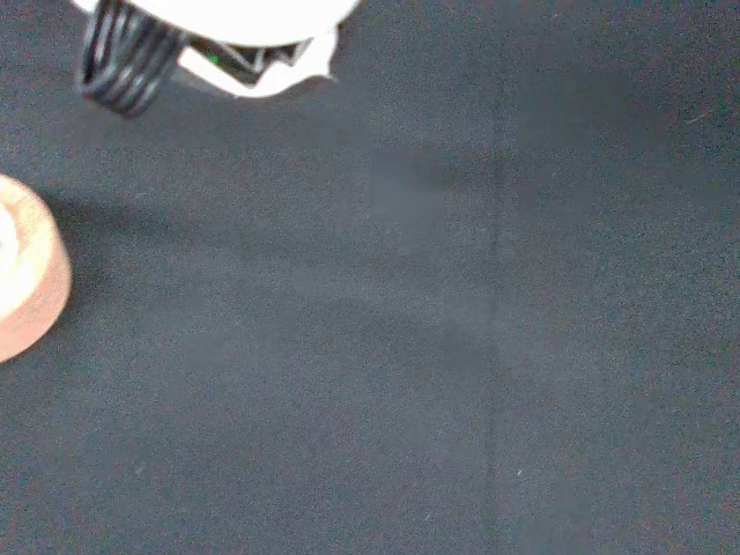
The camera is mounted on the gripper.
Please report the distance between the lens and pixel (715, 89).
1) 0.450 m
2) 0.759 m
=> 1) 0.450 m
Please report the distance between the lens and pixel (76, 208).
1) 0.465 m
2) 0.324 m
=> 2) 0.324 m
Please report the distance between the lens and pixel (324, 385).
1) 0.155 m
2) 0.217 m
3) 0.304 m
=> 3) 0.304 m
